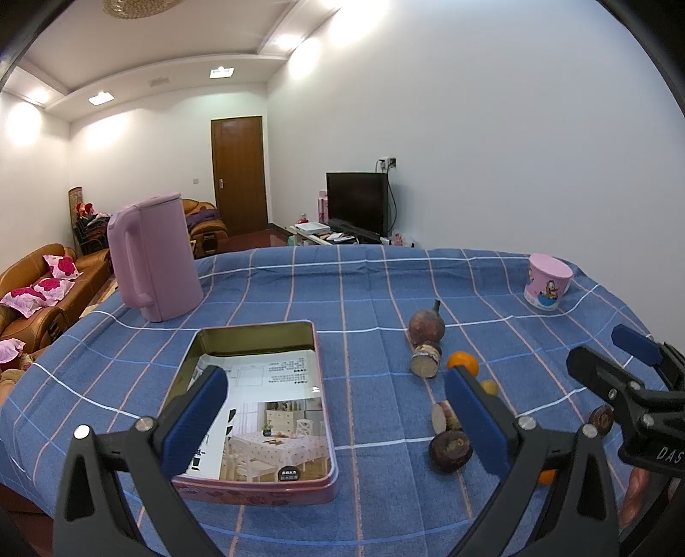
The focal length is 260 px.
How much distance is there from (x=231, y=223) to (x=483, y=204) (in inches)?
156.21

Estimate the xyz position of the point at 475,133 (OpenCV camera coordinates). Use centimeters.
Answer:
(71.8, -81.1, 100.9)

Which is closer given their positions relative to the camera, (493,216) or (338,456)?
(338,456)

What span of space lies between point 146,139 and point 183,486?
182.09 inches

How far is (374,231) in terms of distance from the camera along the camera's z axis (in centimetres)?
180.3

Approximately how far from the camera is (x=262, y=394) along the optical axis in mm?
262

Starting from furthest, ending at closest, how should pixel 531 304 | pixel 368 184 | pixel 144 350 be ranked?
pixel 368 184 → pixel 531 304 → pixel 144 350

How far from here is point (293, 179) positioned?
10.659 ft

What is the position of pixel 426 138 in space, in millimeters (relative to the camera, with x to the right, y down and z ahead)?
(549, -931, 1307)

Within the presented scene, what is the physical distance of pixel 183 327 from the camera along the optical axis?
0.377 meters

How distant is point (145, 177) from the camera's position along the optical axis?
2.992 meters

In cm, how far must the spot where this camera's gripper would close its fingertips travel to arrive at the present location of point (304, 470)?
12.6

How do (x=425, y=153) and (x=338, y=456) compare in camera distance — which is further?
(x=425, y=153)

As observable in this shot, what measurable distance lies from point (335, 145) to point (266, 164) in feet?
7.681

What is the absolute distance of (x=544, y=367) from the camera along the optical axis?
256 mm

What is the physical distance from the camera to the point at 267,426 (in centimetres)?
22.4

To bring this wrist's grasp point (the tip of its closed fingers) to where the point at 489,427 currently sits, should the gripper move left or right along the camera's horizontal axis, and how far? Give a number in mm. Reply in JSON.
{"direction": "right", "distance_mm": 50}

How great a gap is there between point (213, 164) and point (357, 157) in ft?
9.371

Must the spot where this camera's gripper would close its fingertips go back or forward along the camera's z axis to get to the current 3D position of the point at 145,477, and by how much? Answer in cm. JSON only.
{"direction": "back", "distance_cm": 9.0}

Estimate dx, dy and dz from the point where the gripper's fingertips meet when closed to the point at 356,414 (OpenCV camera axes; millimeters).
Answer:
(21, 85, 107)

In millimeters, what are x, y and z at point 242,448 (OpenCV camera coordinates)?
(-85, 141, 198)

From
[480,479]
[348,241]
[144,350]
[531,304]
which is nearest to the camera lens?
[480,479]

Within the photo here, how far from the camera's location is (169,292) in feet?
1.291

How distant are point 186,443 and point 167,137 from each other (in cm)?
460.6

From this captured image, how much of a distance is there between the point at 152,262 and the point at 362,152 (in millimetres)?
1937

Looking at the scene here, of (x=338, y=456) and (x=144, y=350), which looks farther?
(x=144, y=350)

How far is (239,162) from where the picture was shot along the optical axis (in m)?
3.778
